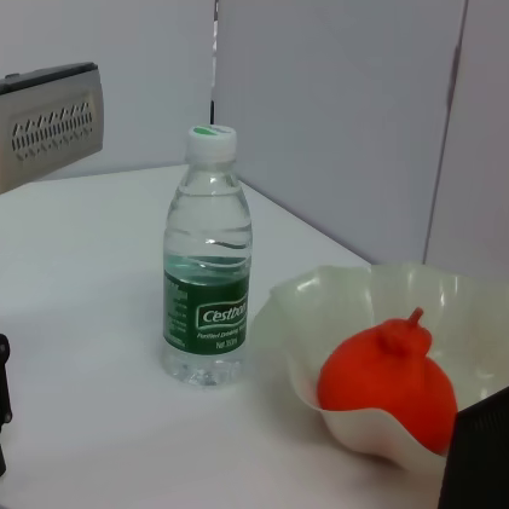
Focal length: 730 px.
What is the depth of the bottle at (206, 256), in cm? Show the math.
Real size ≈ 17.9 cm
Edge pixels: (199, 384), (215, 126)
Size in the image = √((215 - 199)² + (384 - 126)²) = 258 px
Distance from the camera = focal length × real size / size in the image = 730 × 17.9 / 258 = 50.6 cm
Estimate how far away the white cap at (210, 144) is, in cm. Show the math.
Real size ≈ 3.0 cm
Edge pixels: (188, 144), (236, 144)
Size in the image = 236 - 188 = 48 px
Distance from the camera = focal length × real size / size in the image = 730 × 3.0 / 48 = 45.6 cm
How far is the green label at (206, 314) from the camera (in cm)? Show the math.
Real size ≈ 5.5 cm
Edge pixels: (165, 312), (246, 317)
Size in the image = √((246 - 165)² + (317 - 312)²) = 81 px
Distance from the camera = focal length × real size / size in the image = 730 × 5.5 / 81 = 49.6 cm
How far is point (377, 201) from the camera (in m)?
0.68
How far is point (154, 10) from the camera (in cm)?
87.5
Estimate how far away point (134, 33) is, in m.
0.88
